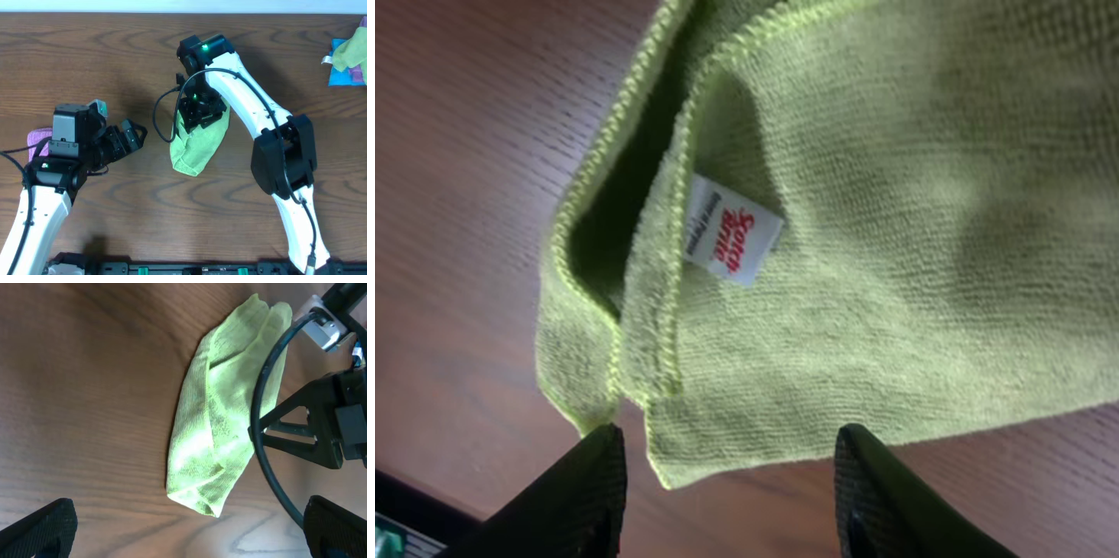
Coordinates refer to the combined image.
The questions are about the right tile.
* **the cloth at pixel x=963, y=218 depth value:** 116 mm
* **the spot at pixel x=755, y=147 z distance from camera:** 123 mm
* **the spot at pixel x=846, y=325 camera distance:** 147 mm
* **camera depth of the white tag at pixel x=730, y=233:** 138 mm
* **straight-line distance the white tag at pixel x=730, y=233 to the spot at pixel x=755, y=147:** 25 mm
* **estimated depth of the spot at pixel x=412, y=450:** 295 mm
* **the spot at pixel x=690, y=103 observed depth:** 113 mm
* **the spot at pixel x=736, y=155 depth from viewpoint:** 126 mm
